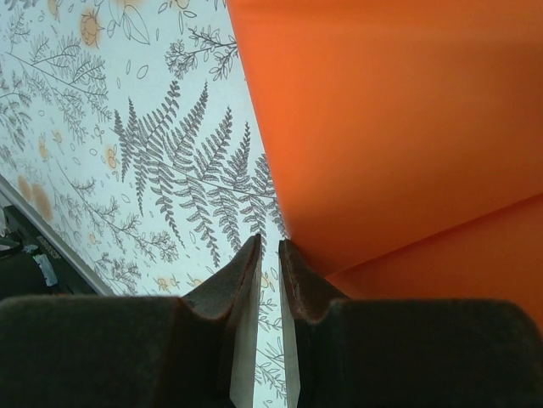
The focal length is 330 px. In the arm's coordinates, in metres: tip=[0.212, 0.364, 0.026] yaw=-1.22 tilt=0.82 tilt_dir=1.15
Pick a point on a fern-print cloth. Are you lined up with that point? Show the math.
Fern-print cloth: pixel (131, 144)
Going straight down, the gripper lands at: (286, 235)
Gap right in the image ≈ -0.121 m
Gap up in the image ≈ 0.031 m
Image right, in the arm's axes = (cos(yaw), sin(yaw)) = (cos(-1.22), sin(-1.22)) = (0.344, -0.939)
Image up, in the arm's axes = (-sin(yaw), cos(yaw)) = (0.939, 0.344)
Move = gap right × image right + gap up × image up = -0.121 × (0.344, -0.939) + 0.031 × (0.939, 0.344) = (-0.013, 0.124) m
Goal = tip + move = (0.212, 0.364) + (-0.013, 0.124) = (0.199, 0.488) m
Distance to move = √((-0.013)² + 0.124²) = 0.125 m
Lined up (within 0.02 m)? 0.125 ≥ 0.02, so no
